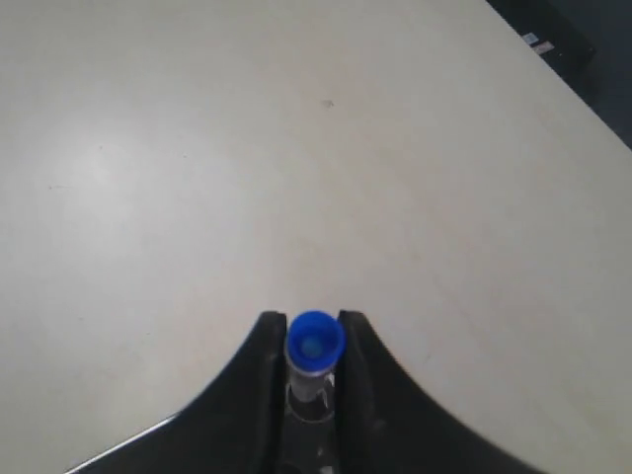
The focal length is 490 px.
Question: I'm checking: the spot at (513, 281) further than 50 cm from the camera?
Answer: No

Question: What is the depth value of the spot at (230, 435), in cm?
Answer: 6.7 cm or so.

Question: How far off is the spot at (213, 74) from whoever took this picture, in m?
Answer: Looks like 0.385 m.

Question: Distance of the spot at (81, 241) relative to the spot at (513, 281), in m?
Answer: Just about 0.279 m.

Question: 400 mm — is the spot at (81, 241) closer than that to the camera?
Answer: Yes

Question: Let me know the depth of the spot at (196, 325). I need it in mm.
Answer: Estimated at 290 mm.

